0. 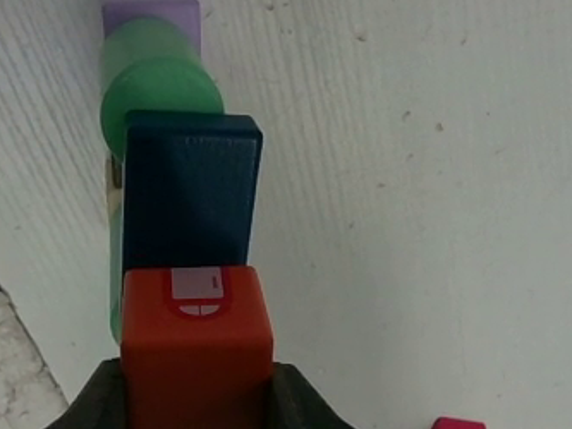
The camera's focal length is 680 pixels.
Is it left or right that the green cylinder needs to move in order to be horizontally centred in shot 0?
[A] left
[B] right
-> [B] right
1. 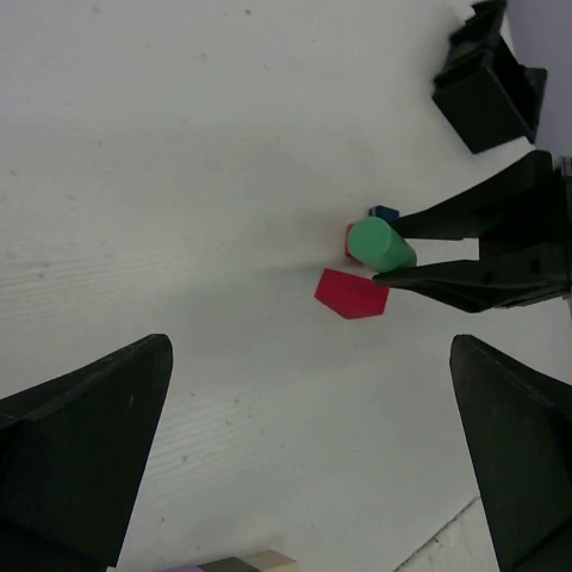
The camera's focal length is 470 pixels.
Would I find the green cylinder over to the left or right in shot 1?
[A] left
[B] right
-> [B] right
